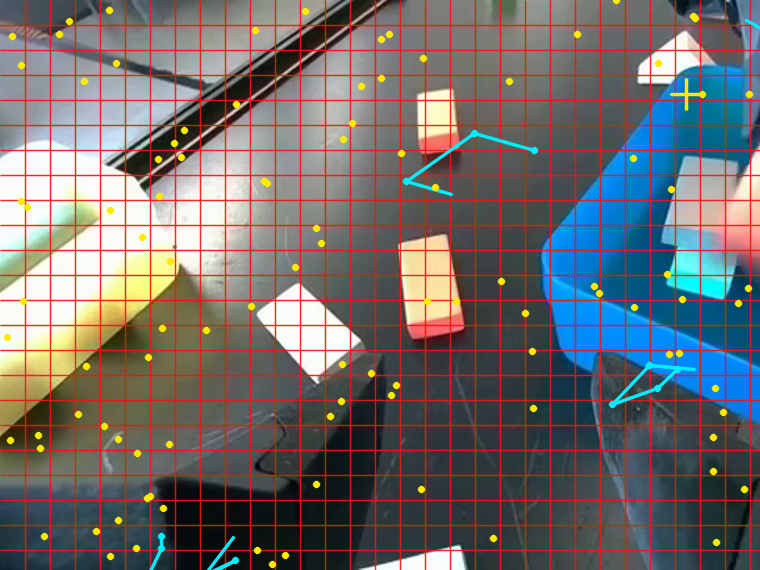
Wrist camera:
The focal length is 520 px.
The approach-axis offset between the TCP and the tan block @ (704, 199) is 16.7 cm.
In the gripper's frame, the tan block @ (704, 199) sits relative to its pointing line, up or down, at 0.9 cm up.
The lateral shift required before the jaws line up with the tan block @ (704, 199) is 12.1 cm right.
